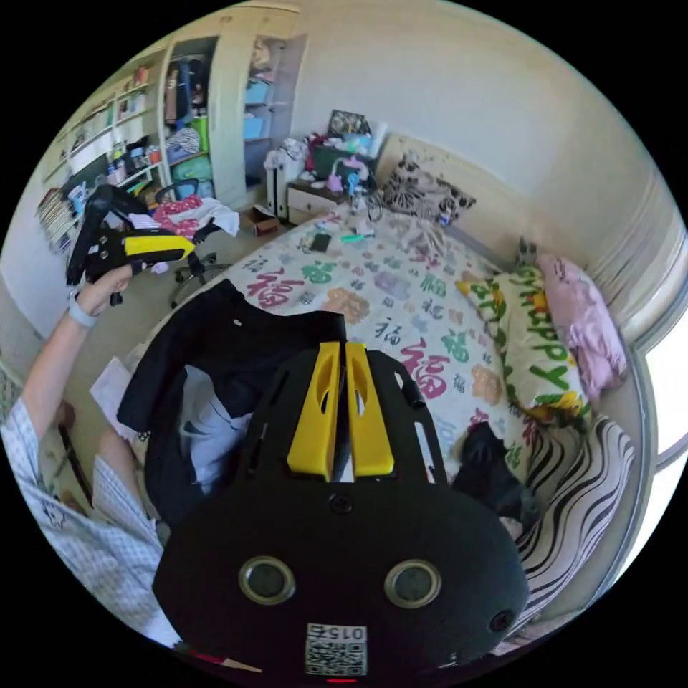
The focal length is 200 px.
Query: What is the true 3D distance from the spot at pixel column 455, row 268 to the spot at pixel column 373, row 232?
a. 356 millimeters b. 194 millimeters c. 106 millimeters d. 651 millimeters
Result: d. 651 millimeters
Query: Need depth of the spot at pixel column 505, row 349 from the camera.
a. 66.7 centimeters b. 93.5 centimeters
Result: b. 93.5 centimeters
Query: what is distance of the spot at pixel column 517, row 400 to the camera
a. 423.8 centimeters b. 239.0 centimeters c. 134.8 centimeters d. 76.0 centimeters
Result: d. 76.0 centimeters
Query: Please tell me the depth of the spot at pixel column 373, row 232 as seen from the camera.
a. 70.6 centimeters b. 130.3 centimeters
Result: b. 130.3 centimeters
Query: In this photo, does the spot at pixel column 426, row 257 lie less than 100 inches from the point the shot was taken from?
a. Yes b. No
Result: a. Yes
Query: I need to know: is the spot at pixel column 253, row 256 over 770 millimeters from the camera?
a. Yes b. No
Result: a. Yes
